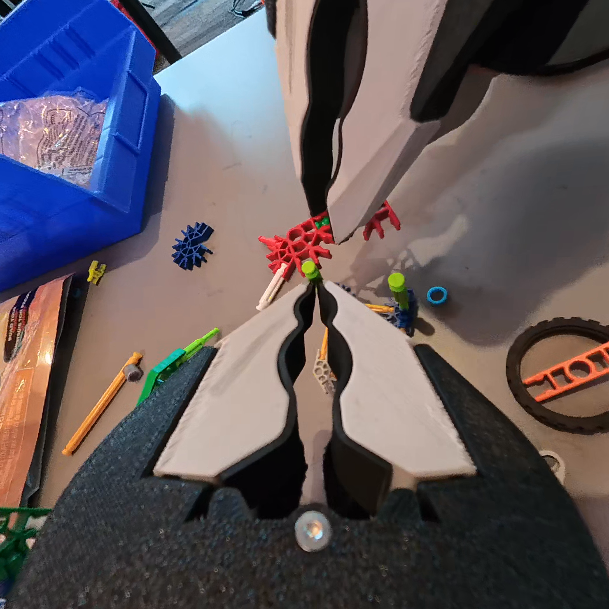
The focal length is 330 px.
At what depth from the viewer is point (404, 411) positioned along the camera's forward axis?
7.4 centimetres

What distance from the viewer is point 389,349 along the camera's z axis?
93 mm

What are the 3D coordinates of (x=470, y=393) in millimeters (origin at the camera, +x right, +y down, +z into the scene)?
(40, 22, 77)

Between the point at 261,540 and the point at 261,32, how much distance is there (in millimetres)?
404

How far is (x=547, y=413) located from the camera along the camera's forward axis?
12.0cm

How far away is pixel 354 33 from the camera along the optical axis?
0.369ft

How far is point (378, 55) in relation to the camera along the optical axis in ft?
0.291

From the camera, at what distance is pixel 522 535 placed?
5.1 cm

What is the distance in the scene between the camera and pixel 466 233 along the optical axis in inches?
6.62

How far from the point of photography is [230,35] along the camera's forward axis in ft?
1.157

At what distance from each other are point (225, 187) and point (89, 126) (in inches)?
6.56

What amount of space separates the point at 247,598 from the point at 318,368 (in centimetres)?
13.5

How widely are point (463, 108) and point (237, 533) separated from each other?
14.1 cm

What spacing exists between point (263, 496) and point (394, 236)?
0.152m

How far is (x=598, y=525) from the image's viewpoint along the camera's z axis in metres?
0.108

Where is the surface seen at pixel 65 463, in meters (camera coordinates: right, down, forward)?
(-0.170, 0.115, 0.241)

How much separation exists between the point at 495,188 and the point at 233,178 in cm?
18.8

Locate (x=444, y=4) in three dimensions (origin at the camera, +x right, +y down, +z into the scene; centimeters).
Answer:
(3.0, -6.3, 7.2)
